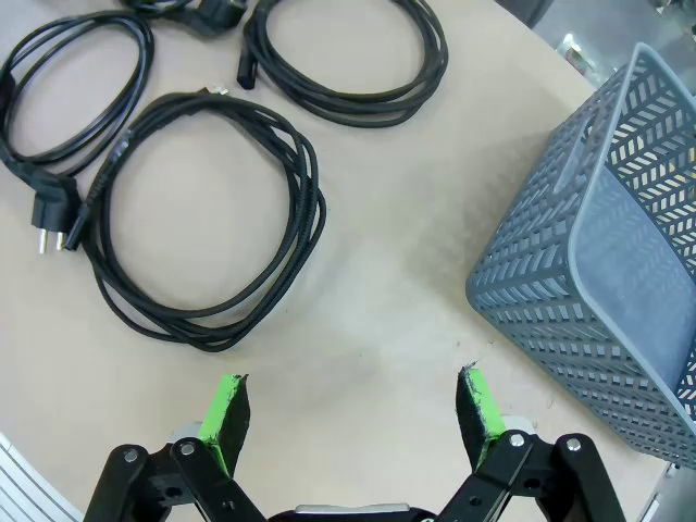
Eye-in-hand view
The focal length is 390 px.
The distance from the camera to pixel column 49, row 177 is 20.3 centimetres.
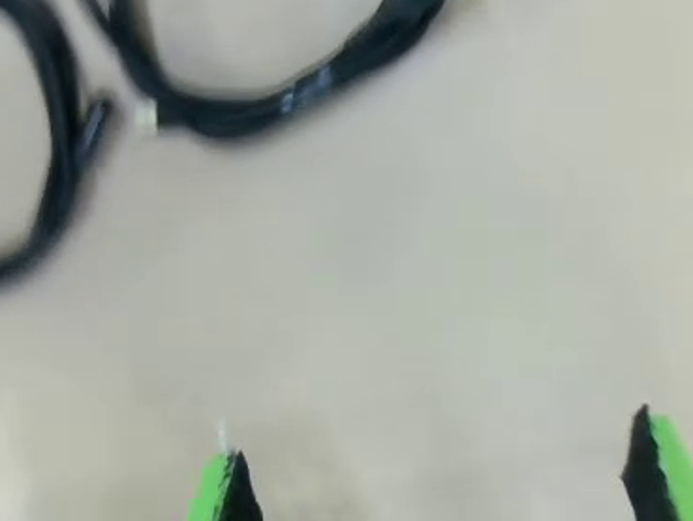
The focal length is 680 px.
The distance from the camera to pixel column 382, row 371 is 30.8 centimetres.
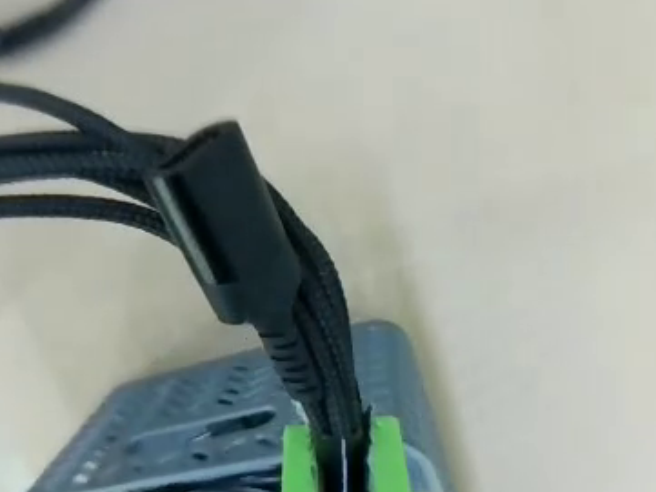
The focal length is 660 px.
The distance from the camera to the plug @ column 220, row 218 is 10.3 centimetres.
